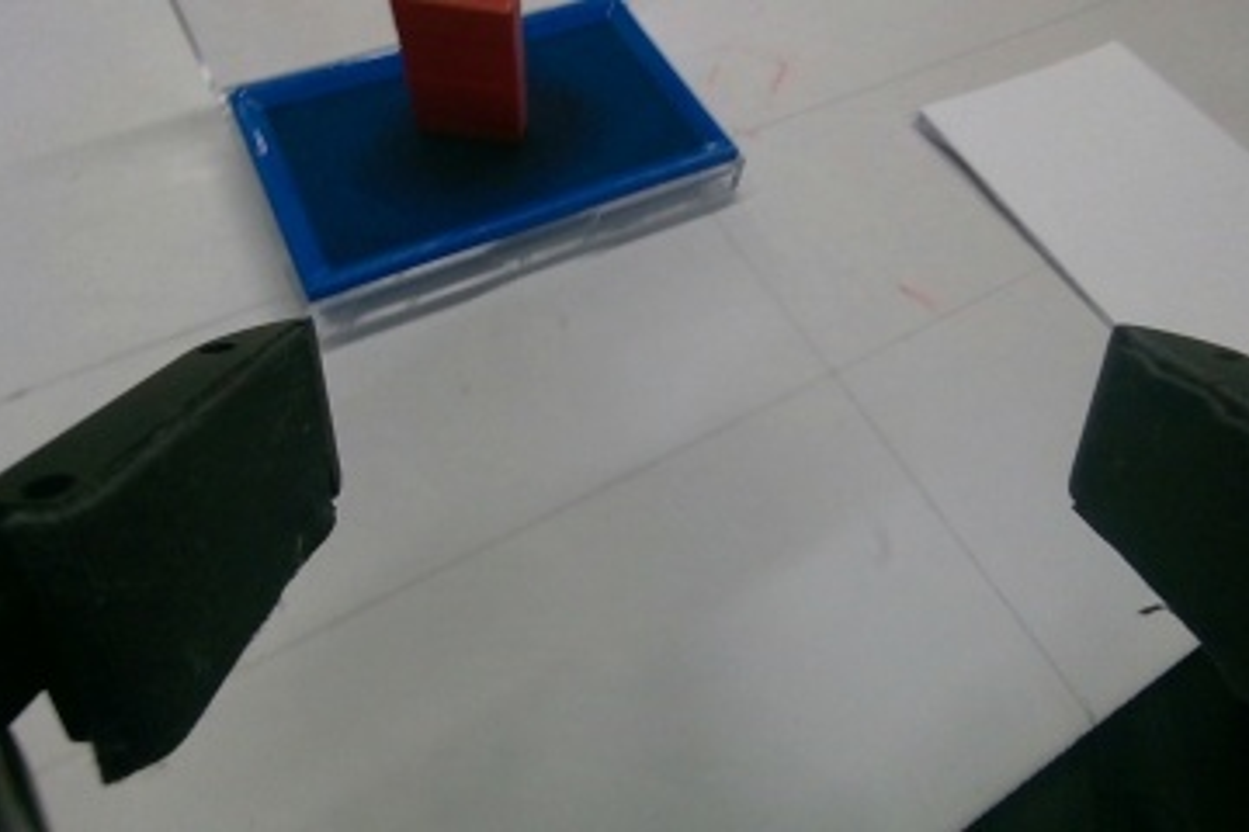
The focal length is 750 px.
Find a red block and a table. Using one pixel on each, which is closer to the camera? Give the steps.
Red block: pixel (459, 60), depth ≈ 20.2 cm
Table: pixel (751, 71), depth ≈ 27.2 cm
Compare the depths: 20.2 < 27.2
Answer: red block
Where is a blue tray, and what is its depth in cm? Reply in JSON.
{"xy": [480, 168], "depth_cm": 21.9}
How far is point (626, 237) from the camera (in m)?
0.230
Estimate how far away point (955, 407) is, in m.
0.212
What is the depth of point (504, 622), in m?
0.172
